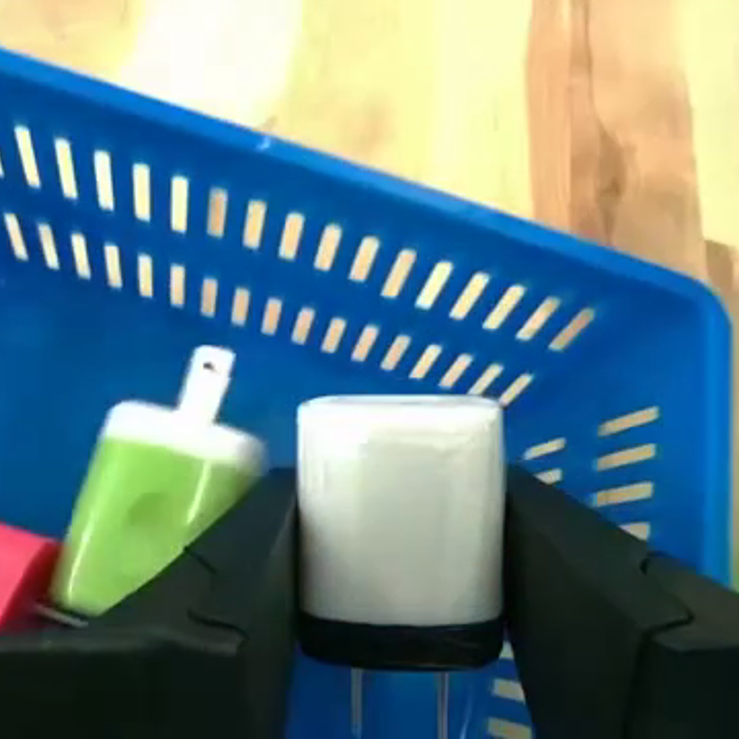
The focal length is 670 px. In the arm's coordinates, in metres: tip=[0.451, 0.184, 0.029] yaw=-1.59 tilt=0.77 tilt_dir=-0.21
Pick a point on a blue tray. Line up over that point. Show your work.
Blue tray: pixel (643, 331)
Going straight down, the gripper lands at: (402, 491)
Error right in the picture ~ 0.043 m
Error up in the picture ~ 0.029 m
Picture right, in the arm's axes = (cos(yaw), sin(yaw)) = (cos(-1.59), sin(-1.59)) = (-0.019, -1.000)
Picture up, in the arm's axes = (-sin(yaw), cos(yaw)) = (1.000, -0.019)
Move = error right * picture right + error up * picture up = 0.043 * (-0.019, -1.000) + 0.029 * (1.000, -0.019) = (0.028, -0.044) m
New position = tip + move = (0.451, 0.184) + (0.028, -0.044) = (0.479, 0.140) m
Length of the move = sqrt(0.028**2 + (-0.044)**2) = 0.052 m
Lined up already (within 0.02 m)? 0.052 >= 0.02, so no
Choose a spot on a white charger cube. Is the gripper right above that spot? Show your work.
White charger cube: pixel (401, 503)
Going straight down, the gripper lands at: (402, 491)
Error right in the picture ~ -0.007 m
Error up in the picture ~ -0.007 m
Picture right, in the arm's axes = (cos(yaw), sin(yaw)) = (cos(-1.59), sin(-1.59)) = (-0.019, -1.000)
Picture up, in the arm's axes = (-sin(yaw), cos(yaw)) = (1.000, -0.019)
Move = error right * picture right + error up * picture up = -0.007 * (-0.019, -1.000) + (-0.007) * (1.000, -0.019) = (-0.007, 0.007) m
New position = tip + move = (0.451, 0.184) + (-0.007, 0.007) = (0.444, 0.191) m
Length of the move = sqrt((-0.007)**2 + 0.007**2) = 0.010 m
Lined up (within 0.02 m)? 0.010 < 0.02, so yes
